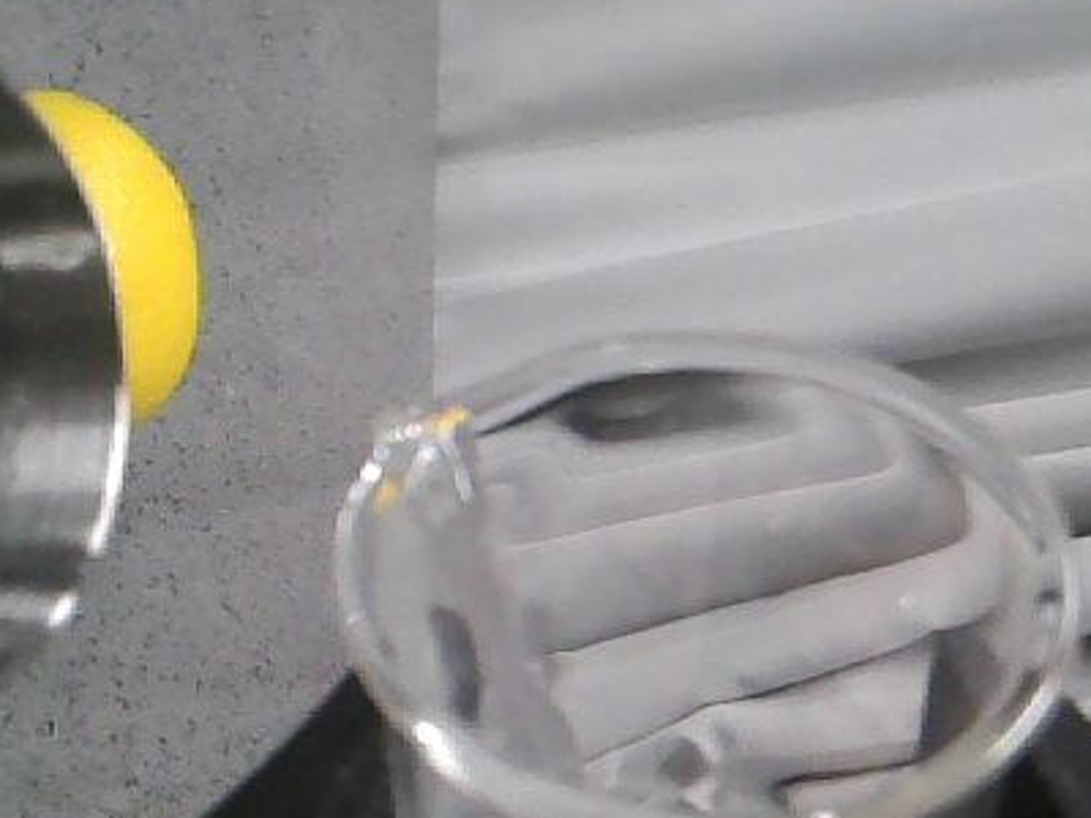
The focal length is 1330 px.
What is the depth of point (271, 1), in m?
0.578
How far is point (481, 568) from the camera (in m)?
0.105
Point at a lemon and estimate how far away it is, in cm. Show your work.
Position in the image: (132, 189)
Edge pixels: (89, 98), (182, 375)
Apparent size = sqrt((182 - 89)**2 + (375 - 98)**2) = 292 px
True size ~ 6.8 cm
Distance = focal length * true size / apparent size = 1330 * 6.8 / 292 = 31.0 cm
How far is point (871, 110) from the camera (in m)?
0.771
